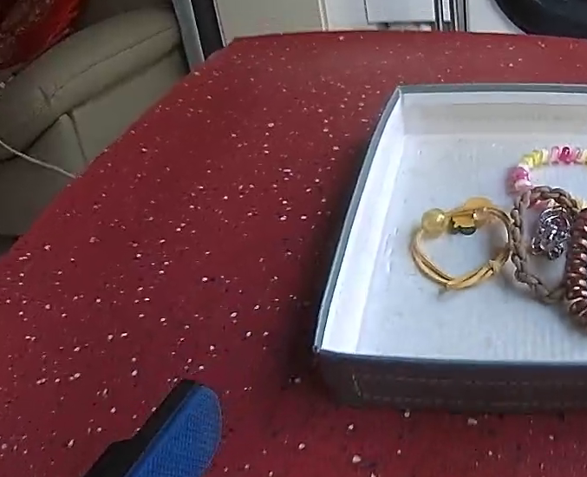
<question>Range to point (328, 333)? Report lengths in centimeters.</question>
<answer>19.2 cm</answer>
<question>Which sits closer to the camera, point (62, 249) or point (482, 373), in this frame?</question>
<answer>point (482, 373)</answer>
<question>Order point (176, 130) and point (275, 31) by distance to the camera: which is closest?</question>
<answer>point (176, 130)</answer>
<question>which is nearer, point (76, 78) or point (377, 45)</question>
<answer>point (377, 45)</answer>
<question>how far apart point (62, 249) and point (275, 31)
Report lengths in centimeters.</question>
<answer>90.7 cm</answer>
